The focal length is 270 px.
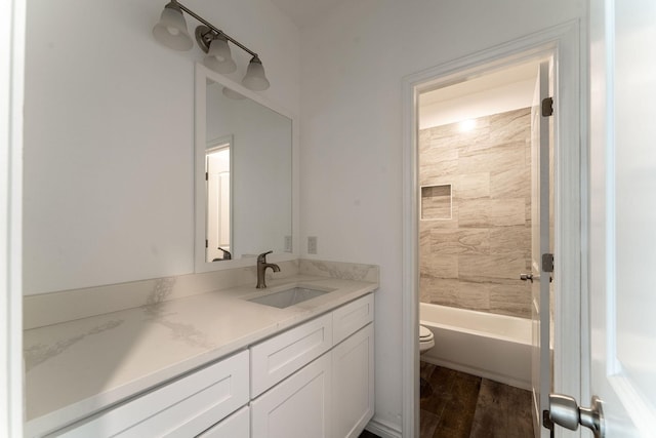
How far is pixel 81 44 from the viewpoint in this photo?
1.02 metres

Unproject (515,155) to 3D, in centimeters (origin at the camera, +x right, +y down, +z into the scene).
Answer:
(179, -61, 258)

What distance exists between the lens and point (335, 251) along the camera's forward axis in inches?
71.1

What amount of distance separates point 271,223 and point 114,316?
96 cm

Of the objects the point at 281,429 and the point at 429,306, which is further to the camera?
the point at 429,306

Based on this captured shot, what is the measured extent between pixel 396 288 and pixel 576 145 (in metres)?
1.06

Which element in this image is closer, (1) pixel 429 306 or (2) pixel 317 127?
(2) pixel 317 127

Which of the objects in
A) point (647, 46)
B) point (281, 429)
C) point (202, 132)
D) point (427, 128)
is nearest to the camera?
point (647, 46)

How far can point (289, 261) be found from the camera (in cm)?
192

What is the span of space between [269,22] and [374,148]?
1.12 meters

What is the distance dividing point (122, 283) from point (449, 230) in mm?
2828

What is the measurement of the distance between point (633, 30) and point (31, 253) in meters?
1.50

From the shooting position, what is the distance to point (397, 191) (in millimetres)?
1574

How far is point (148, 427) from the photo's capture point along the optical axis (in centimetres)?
65

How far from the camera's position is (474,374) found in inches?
87.9

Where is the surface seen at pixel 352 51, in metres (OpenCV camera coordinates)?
(0.16, -1.09, 1.76)

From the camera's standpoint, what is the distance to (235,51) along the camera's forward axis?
5.20 feet

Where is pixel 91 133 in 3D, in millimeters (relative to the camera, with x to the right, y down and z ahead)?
(-906, -326, 1033)

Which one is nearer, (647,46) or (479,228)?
(647,46)

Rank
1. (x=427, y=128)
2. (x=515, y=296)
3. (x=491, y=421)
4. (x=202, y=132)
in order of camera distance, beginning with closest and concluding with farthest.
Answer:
1. (x=202, y=132)
2. (x=491, y=421)
3. (x=515, y=296)
4. (x=427, y=128)

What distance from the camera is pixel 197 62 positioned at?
1381 millimetres

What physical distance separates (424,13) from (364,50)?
0.38 metres

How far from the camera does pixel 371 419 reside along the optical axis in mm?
1621
